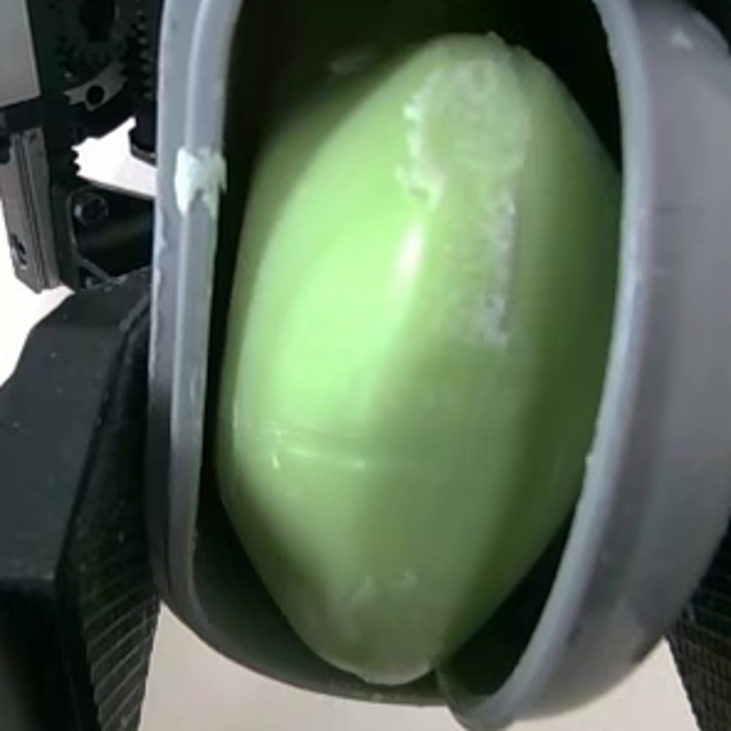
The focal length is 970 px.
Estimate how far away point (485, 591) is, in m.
0.062
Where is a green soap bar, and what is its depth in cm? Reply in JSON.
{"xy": [426, 282], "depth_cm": 5.5}
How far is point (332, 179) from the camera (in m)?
0.060
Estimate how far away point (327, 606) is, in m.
0.062
